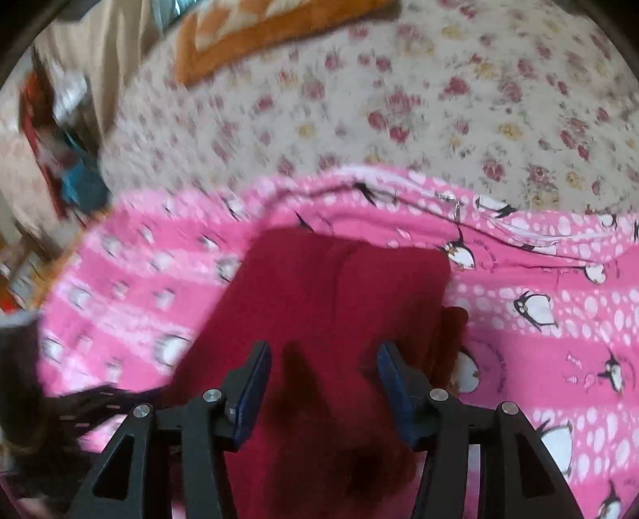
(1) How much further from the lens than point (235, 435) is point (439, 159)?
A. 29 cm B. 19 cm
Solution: B.
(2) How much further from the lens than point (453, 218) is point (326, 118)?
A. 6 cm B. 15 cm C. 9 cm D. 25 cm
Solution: A.
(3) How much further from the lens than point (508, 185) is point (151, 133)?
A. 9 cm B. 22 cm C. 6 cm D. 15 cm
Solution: B.
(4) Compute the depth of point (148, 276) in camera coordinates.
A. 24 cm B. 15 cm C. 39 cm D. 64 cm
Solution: C.
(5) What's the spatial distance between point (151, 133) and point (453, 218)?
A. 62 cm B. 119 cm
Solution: A.
